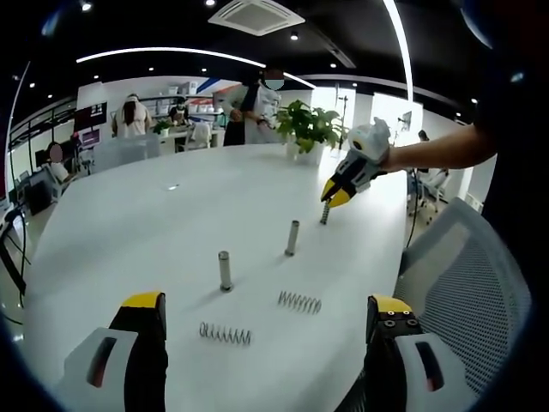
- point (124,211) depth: 13.4 inches
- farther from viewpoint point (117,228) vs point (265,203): Point (265,203)
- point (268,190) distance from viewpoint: 20.6 inches
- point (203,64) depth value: 137.5 inches
